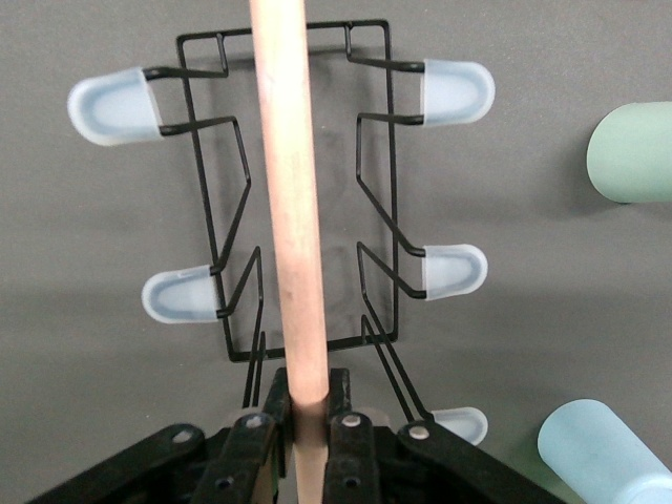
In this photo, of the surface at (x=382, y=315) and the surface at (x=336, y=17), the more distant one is the surface at (x=382, y=315).
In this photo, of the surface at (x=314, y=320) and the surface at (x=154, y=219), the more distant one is the surface at (x=154, y=219).
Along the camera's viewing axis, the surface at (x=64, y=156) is 11.4 inches out.
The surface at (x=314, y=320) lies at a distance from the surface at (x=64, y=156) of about 10.6 inches.
